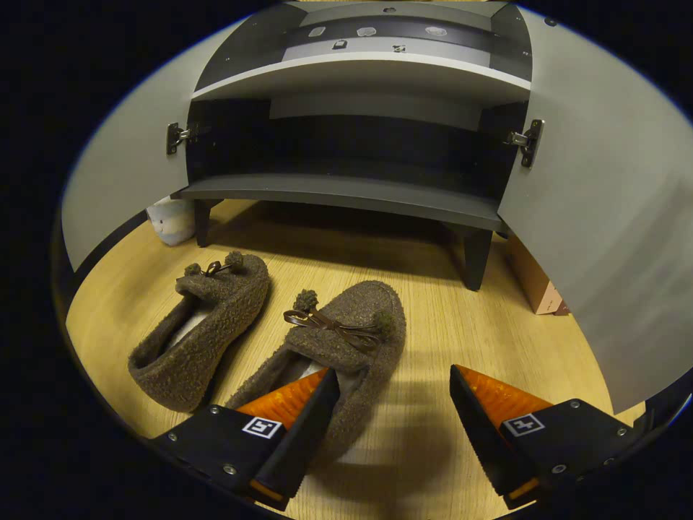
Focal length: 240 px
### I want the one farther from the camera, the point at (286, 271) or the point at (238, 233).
the point at (238, 233)

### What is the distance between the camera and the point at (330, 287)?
30.4 cm

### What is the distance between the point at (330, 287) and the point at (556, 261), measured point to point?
25.9 cm

